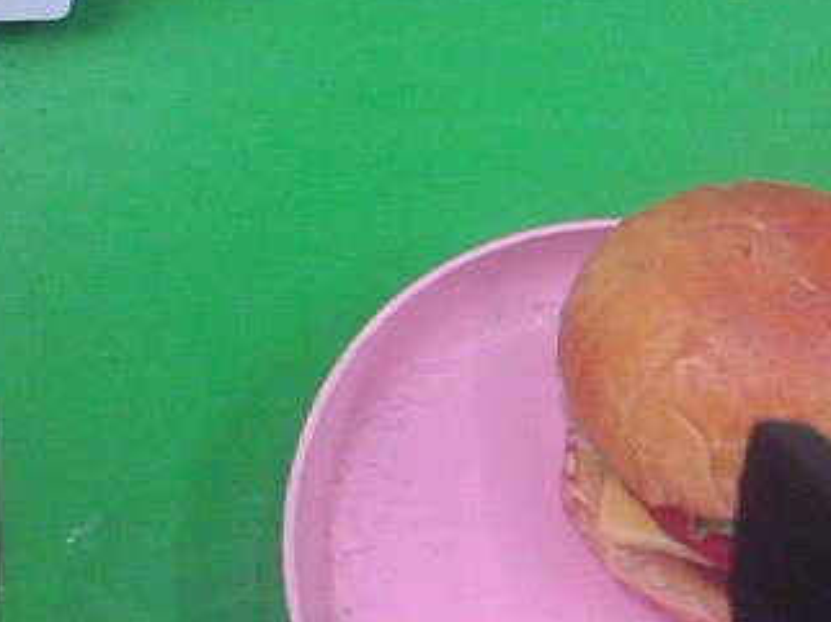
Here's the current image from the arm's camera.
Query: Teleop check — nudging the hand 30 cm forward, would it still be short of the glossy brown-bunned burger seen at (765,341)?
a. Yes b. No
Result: b
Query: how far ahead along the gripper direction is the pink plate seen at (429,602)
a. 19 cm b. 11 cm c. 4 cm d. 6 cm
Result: a
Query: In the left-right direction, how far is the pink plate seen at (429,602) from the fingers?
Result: 2 cm right.
